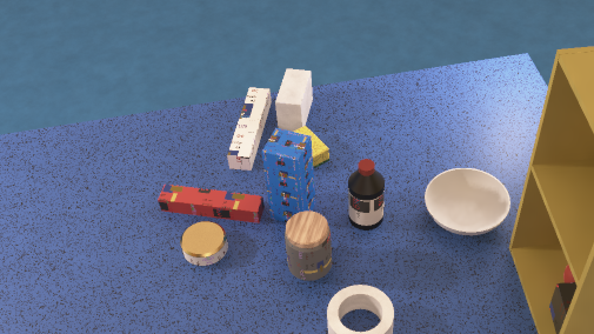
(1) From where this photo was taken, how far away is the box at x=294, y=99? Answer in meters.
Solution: 1.60 meters
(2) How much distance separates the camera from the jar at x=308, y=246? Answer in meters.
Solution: 1.31 meters
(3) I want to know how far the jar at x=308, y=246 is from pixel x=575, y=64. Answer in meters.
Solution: 0.53 meters
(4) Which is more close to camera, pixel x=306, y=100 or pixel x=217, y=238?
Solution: Pixel x=217, y=238
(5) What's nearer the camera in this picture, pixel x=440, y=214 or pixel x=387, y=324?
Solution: Pixel x=387, y=324
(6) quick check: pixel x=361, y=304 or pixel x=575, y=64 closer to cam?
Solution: Pixel x=575, y=64
